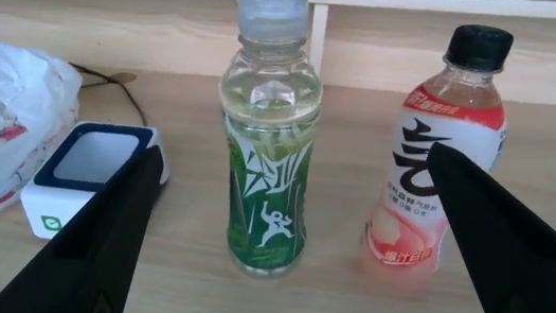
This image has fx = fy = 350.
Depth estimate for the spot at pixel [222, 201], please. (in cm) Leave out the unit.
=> 38.6
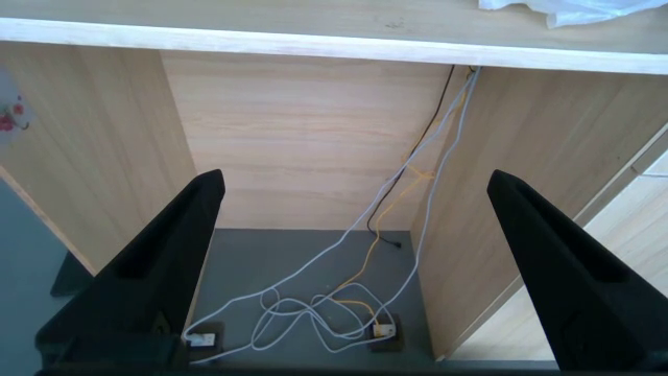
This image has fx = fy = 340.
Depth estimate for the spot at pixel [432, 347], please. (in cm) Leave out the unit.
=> 110.0
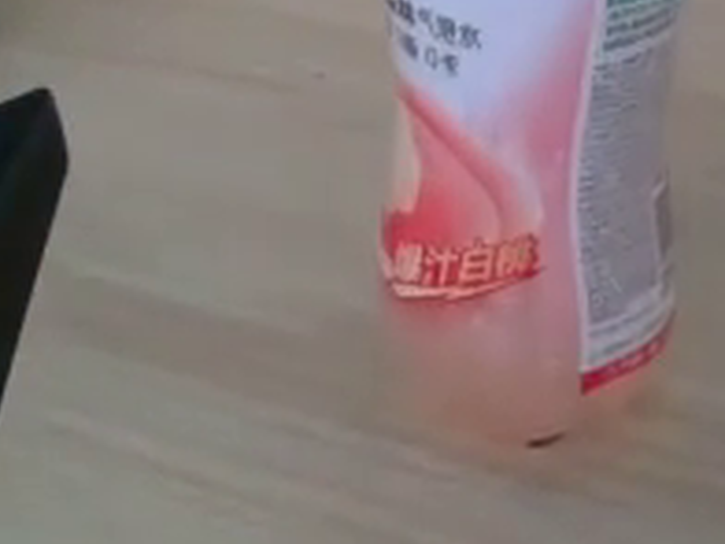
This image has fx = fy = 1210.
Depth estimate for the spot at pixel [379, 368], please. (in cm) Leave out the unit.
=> 31.2
